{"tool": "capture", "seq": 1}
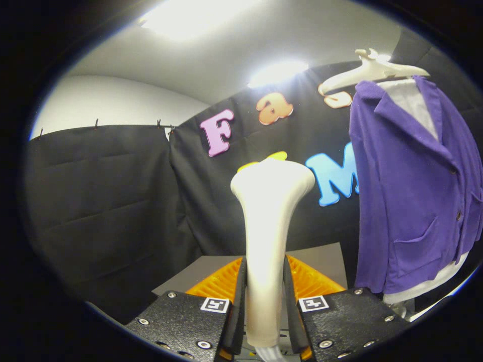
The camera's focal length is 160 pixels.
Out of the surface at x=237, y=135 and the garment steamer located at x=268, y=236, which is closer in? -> the garment steamer located at x=268, y=236
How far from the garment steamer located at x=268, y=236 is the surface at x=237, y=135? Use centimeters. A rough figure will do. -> 94 centimetres
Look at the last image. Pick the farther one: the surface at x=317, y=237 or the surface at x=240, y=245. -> the surface at x=240, y=245
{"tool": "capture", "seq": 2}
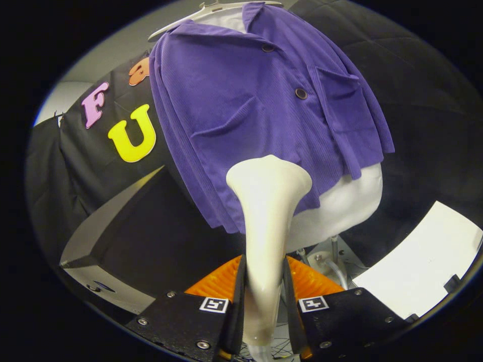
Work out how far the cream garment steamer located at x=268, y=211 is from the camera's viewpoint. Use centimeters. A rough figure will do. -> 14 centimetres
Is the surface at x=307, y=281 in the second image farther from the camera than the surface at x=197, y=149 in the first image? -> no
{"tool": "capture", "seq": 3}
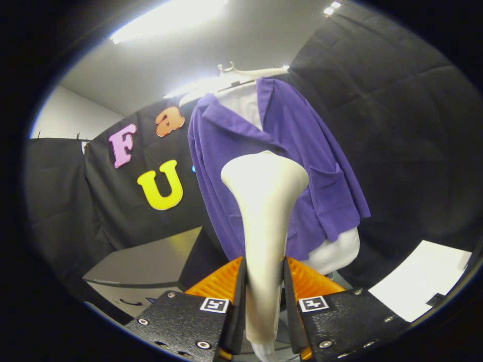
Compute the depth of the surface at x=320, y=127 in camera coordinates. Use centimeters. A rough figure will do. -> 40 centimetres
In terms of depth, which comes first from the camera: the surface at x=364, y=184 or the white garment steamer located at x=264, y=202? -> the white garment steamer located at x=264, y=202
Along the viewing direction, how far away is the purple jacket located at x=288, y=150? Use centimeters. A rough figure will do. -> 40 centimetres
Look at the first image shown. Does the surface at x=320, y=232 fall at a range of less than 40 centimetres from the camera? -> no
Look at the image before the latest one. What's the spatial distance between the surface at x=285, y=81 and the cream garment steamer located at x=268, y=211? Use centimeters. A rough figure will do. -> 23 centimetres
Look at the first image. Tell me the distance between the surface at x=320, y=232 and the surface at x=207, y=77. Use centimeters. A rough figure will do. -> 253 centimetres
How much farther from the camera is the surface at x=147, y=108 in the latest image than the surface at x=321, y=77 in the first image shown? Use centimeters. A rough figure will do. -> 21 centimetres
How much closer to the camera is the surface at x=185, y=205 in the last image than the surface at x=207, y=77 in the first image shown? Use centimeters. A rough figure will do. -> 93 centimetres
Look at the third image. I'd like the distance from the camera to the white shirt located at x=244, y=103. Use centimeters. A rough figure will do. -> 43 centimetres
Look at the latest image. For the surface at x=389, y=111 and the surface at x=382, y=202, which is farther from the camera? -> the surface at x=382, y=202
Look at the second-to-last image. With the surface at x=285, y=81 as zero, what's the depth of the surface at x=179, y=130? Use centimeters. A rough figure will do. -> 5 centimetres
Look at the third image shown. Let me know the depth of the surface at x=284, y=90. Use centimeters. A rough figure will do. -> 40 centimetres
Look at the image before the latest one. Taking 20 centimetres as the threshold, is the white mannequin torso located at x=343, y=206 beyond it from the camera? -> yes
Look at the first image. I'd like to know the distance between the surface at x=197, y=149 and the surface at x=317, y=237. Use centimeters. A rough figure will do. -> 97 centimetres
